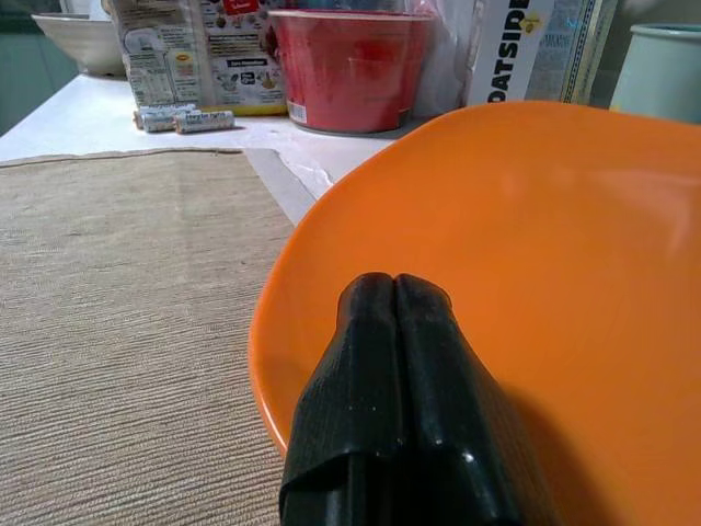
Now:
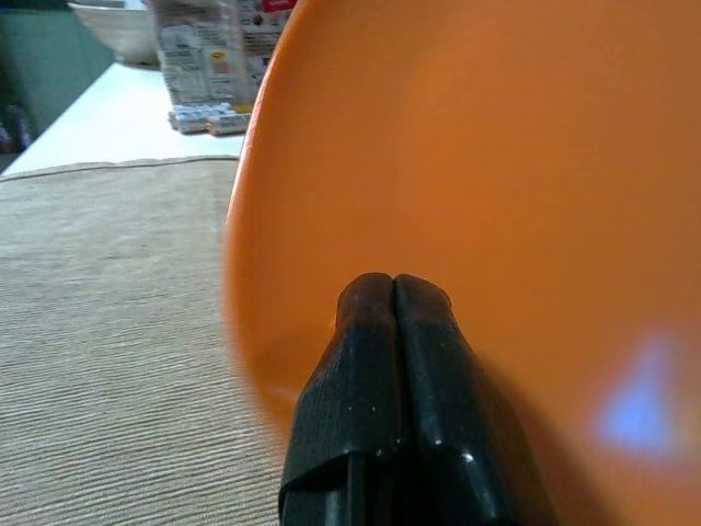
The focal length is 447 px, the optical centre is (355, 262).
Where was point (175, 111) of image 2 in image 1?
[141, 111]
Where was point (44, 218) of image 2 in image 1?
[5, 203]
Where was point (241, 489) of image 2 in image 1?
[201, 417]
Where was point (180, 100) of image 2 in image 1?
[145, 102]
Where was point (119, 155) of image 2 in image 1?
[84, 150]
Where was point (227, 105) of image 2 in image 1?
[193, 106]
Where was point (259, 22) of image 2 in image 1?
[222, 25]
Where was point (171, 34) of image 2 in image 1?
[135, 37]
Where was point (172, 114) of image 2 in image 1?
[138, 114]
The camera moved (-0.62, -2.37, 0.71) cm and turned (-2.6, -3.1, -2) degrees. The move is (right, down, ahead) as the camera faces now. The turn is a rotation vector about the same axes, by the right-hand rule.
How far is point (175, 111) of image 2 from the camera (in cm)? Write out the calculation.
In image 1: (141, 111)
Lens distortion: small
Corrected for the turn = (141, 111) rotated by (2.6, 3.1, 2) degrees = (172, 85)
Disparity in y = 85 − 111 = -26 px
Pixels from centre = 85 − 262 = -177 px
Depth = (focal length × move down − pixels from centre × move ahead) / disparity = (447 × (-2.37) − (-177) × 0.71) / (-26) = (-1059.39 − (-125.67)) / (-26) = -933.72 / (-26) = 35.9 cm
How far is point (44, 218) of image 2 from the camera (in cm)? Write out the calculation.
In image 1: (5, 203)
Lens distortion: small
Corrected for the turn = (5, 203) rotated by (2.6, 3.1, 2) degrees = (43, 174)
Disparity in y = 174 − 218 = -44 px
Pixels from centre = 174 − 262 = -88 px
Depth = (focal length × move down − pixels from centre × move ahead) / disparity = (447 × (-2.37) − (-88) × 0.71) / (-44) = (-1059.39 − (-62.48)) / (-44) = -996.91 / (-44) = 22.7 cm
